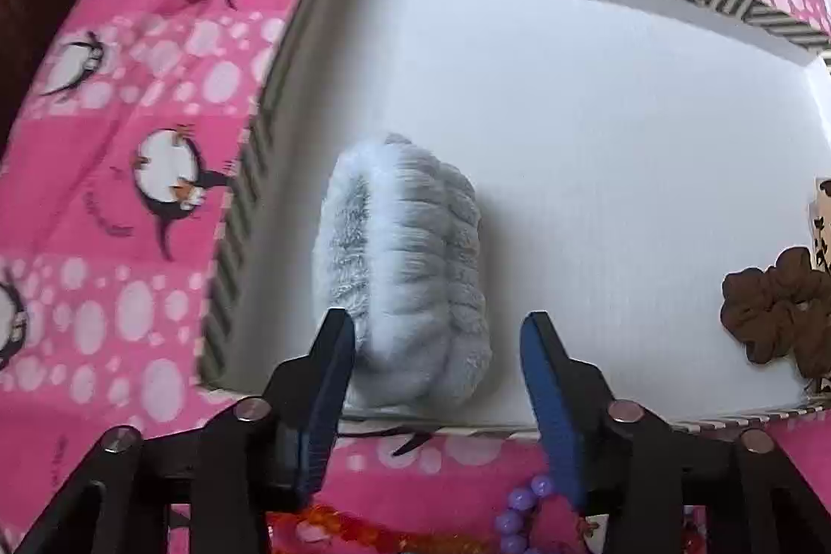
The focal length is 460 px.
Question: Held up as a printed transparency and seen from its printed side, which side of the brown scrunchie at x=776, y=311 would the fluffy white scrunchie at x=397, y=240 be on, right or left?
Answer: left

Question: If a robot mixed up left and right and fetched what it thought was the right one of the brown scrunchie at x=776, y=311 and the fluffy white scrunchie at x=397, y=240 in this image, which would it bring, the fluffy white scrunchie at x=397, y=240 or the brown scrunchie at x=776, y=311?
Answer: the fluffy white scrunchie

